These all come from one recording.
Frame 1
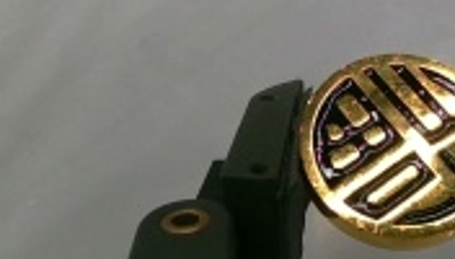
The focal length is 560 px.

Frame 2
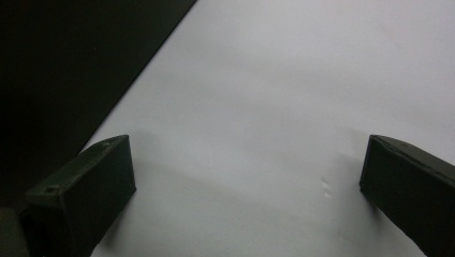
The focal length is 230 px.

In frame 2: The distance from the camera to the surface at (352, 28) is 135 millimeters.
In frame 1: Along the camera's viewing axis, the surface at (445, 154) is 87 millimeters out.
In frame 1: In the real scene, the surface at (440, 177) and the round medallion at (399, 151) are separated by 8 millimeters, point to point.
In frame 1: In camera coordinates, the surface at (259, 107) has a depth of 96 millimeters.
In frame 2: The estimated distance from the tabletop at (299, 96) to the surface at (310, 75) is 15 millimeters.
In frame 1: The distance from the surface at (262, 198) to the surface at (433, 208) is 28 millimeters.
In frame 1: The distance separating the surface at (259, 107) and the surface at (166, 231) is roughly 31 millimeters.
